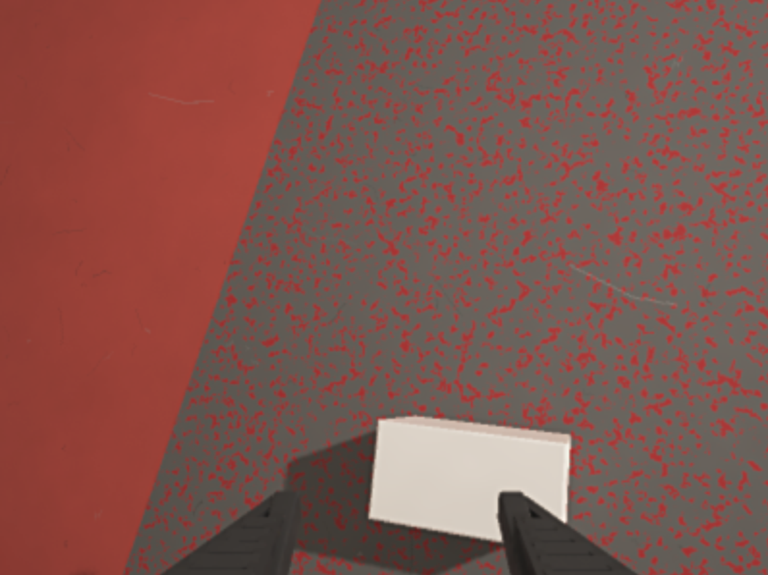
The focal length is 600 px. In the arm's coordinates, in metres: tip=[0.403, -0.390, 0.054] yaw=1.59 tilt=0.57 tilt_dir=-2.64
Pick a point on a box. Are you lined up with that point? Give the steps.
Box: at (464, 473)
Spot straight below the gripper: (452, 473)
Gap right in the image ≈ 0.004 m
Gap up in the image ≈ 0.000 m
Image right, in the arm's axes = (cos(yaw), sin(yaw)) = (cos(1.59), sin(1.59)) = (-0.019, 1.000)
Image up, in the arm's axes = (-sin(yaw), cos(yaw)) = (-1.000, -0.019)
Move = gap right × image right + gap up × image up = 0.004 × (-0.019, 1.000) + 0.000 × (-1.000, -0.019) = (0.000, 0.004) m
Target = tip + move = (0.403, -0.390) + (0.000, 0.004) = (0.403, -0.386) m
Distance to move = √(0.000² + 0.004²) = 0.004 m
Lined up (within 0.02 m)? 0.004 < 0.02, so yes
